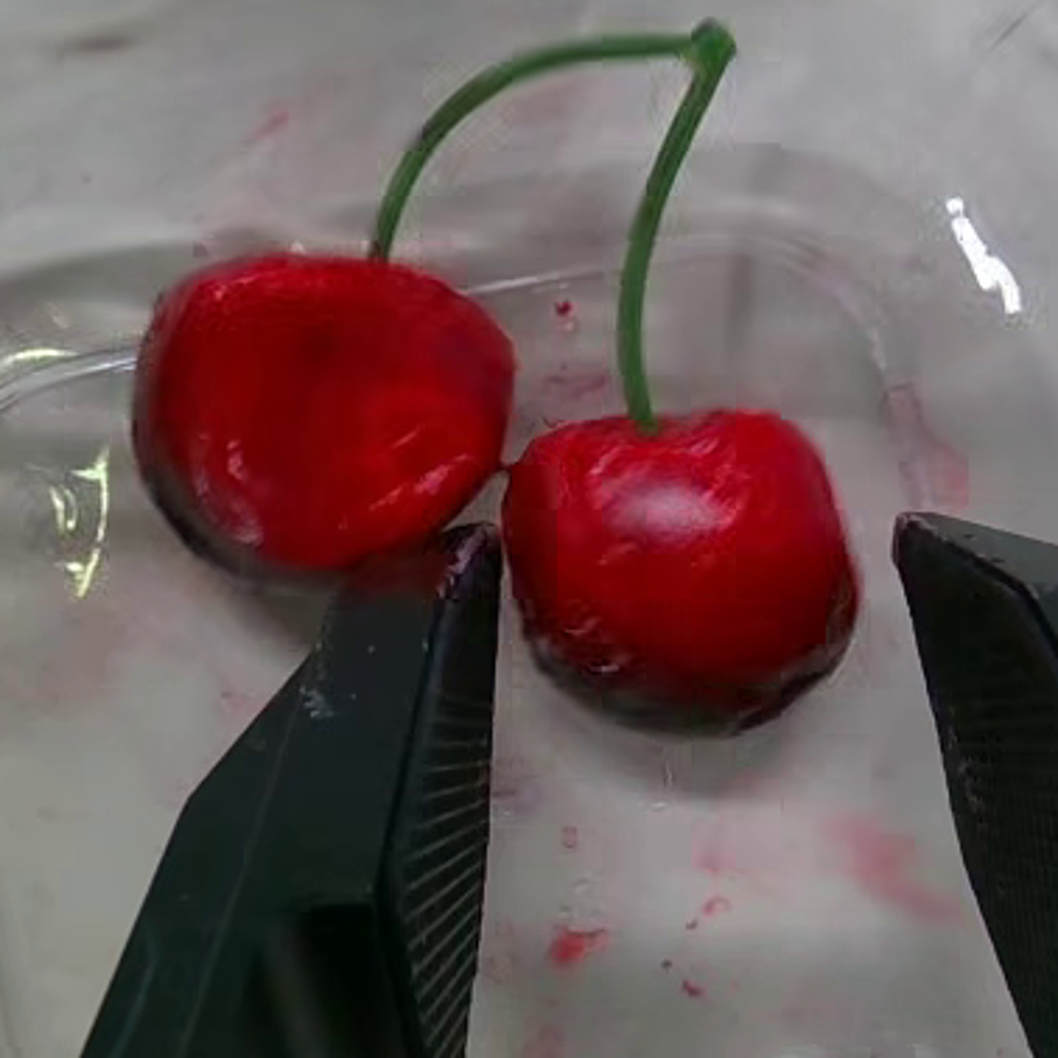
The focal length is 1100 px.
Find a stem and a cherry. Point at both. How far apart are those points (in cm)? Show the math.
Stem: at (709, 46), depth ~ 11.5 cm
Cherry: at (326, 401), depth ~ 9.8 cm
Gap across the image ~ 5.3 cm
Depth gap = 11.5 - 9.8 = 1.7 cm
Straight-line distance = sqrt(gap across the image**2 + depth gap**2) = sqrt(5.3**2 + 1.7**2) = 5.6 cm
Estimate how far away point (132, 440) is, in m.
0.102
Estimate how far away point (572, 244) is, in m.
0.111
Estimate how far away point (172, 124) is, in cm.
10.9
